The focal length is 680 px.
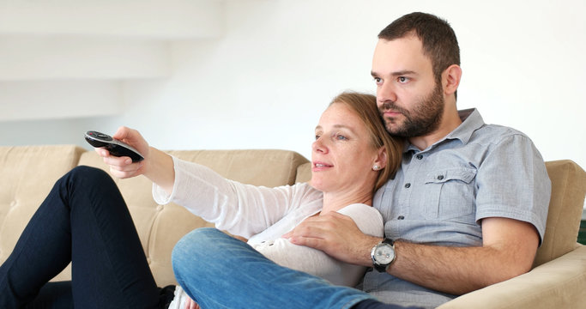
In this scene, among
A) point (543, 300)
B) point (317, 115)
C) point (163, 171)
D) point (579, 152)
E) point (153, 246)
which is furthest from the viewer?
point (317, 115)

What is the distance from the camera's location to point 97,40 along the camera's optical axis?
12.3ft

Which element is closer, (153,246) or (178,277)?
(178,277)

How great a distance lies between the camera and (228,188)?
181 centimetres

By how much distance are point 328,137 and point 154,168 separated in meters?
0.45

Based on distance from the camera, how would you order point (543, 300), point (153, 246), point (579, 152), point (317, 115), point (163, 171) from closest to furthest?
point (543, 300)
point (163, 171)
point (153, 246)
point (579, 152)
point (317, 115)

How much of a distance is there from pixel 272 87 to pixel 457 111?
1986mm

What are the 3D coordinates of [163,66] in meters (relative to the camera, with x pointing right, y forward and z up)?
(-0.78, 4.07, 0.53)

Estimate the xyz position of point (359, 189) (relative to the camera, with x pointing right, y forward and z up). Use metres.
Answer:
(0.17, 1.77, -0.09)

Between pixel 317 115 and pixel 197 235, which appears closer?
pixel 197 235

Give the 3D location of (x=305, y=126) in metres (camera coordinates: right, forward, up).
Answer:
(0.06, 3.61, 0.15)

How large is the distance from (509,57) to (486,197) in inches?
61.8

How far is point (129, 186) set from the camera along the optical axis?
2.25 meters

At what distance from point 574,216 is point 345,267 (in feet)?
1.83

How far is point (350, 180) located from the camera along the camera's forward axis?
1.74m

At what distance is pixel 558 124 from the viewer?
9.11 ft

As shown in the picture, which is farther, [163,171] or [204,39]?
[204,39]

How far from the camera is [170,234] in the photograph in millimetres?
2096

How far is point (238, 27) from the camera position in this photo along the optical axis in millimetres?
3797

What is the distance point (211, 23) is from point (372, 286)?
8.31 feet

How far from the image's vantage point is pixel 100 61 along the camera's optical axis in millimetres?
3791

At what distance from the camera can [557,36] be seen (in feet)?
9.01

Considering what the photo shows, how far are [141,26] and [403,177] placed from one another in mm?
2211
